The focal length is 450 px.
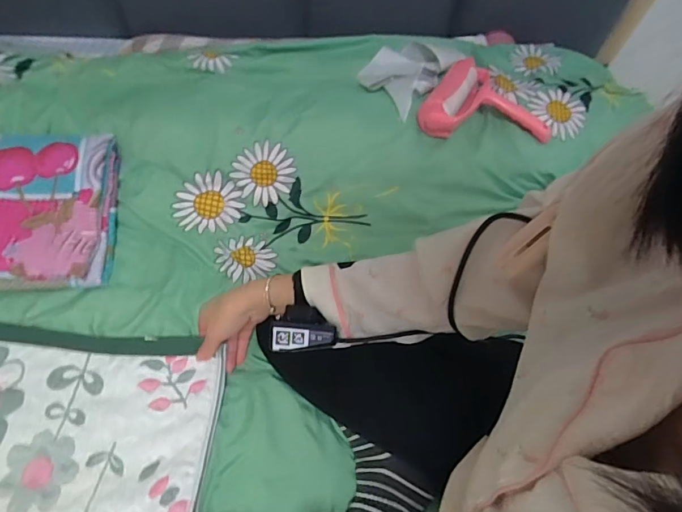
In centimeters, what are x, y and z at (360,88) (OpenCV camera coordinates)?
(3.2, -27.7, 74.0)

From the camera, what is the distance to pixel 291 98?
718mm

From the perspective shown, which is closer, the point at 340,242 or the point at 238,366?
the point at 238,366

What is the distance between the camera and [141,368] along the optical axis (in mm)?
561

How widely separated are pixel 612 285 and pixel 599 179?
66 mm

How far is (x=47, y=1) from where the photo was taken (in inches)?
40.35

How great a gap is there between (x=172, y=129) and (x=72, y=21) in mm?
666

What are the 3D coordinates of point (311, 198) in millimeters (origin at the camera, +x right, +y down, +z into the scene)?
(-45, -89, 692)

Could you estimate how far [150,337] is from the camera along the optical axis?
58.0 centimetres

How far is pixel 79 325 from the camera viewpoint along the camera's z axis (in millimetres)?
598

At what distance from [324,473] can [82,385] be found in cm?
31.4

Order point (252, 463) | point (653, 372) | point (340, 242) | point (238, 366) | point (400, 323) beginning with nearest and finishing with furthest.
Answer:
point (653, 372) → point (400, 323) → point (252, 463) → point (238, 366) → point (340, 242)

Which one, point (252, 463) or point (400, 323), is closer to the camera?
point (400, 323)

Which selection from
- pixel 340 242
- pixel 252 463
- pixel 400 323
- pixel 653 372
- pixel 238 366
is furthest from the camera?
pixel 340 242

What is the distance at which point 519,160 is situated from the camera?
714mm

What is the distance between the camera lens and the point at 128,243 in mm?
675

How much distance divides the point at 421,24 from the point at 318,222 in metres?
0.776

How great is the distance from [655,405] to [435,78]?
712 millimetres

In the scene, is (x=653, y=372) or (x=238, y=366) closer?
(x=653, y=372)

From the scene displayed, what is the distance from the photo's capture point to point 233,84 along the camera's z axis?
2.393 ft

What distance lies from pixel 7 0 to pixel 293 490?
1.202 meters

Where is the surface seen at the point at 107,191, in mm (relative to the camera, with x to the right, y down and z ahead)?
(-345, -96, 663)

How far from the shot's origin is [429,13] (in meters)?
1.171
